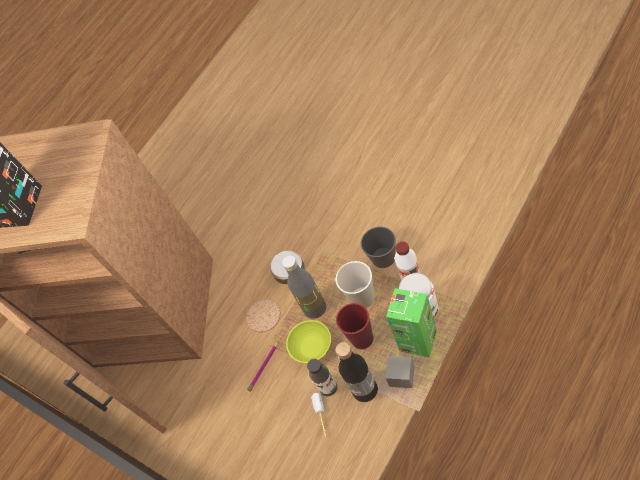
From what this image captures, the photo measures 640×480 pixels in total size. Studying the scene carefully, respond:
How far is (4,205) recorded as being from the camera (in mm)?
1347

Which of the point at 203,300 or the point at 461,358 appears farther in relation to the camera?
the point at 461,358

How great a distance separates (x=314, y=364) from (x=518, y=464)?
1100 millimetres

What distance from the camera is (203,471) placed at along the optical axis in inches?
65.57

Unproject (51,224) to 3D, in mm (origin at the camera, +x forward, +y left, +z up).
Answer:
(1391, 509, 29)

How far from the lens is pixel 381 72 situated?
218.1cm

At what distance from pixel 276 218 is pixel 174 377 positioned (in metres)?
0.499

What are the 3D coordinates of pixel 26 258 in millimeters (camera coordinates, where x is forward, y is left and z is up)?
(1550, 620, -39)

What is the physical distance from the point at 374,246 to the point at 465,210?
0.249 metres

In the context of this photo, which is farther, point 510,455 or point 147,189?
point 510,455

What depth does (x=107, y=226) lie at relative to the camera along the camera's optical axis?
4.719 ft

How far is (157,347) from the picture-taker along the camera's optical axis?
1.851 meters

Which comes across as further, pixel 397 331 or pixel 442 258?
pixel 442 258

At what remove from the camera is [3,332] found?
2018mm

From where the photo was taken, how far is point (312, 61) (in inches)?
89.70

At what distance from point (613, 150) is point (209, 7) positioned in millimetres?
2256

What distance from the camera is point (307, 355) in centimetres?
174.9

